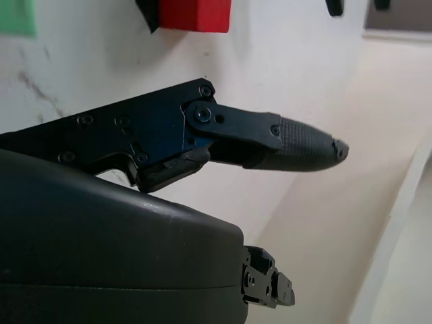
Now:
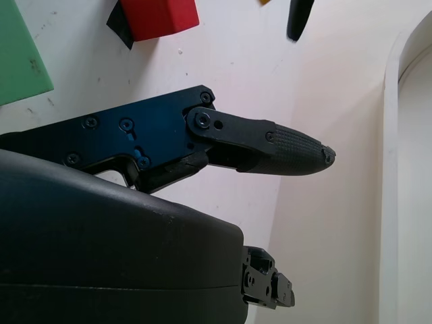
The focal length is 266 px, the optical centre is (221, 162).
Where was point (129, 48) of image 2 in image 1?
[152, 31]
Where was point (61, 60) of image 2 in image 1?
[72, 14]
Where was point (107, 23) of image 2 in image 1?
[136, 0]
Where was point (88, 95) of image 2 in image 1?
[88, 57]
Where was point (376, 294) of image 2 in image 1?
out of view
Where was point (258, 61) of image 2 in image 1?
[290, 96]
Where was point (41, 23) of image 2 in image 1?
out of view
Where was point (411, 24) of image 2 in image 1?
out of view
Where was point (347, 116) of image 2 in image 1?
[362, 184]
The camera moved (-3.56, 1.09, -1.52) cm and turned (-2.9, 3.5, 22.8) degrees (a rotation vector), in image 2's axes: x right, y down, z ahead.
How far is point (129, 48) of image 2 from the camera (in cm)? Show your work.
In image 1: (152, 31)
Lens distortion: small
Corrected for the turn = (152, 31) rotated by (2.9, -3.5, -22.8) degrees = (82, 53)
Parallax in x = 82 − 129 = -47 px
Pixels from centre = 82 − 221 = -139 px
Depth = (focal length × move right − pixels from centre × move ahead) / parallax = (266 × (-3.56) − (-139) × (-1.52)) / (-47) = (-946.96 − 211.28) / (-47) = -1158.24 / (-47) = 24.6 cm
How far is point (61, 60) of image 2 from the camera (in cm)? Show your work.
In image 1: (72, 14)
Lens distortion: small
Corrected for the turn = (72, 14) rotated by (2.9, -3.5, -22.8) degrees = (-6, 68)
Parallax in x = -6 − 61 = -67 px
Pixels from centre = -6 − 221 = -227 px
Depth = (focal length × move right − pixels from centre × move ahead) / parallax = (266 × (-3.56) − (-227) × (-1.52)) / (-67) = (-946.96 − 345.04) / (-67) = -1292 / (-67) = 19.3 cm
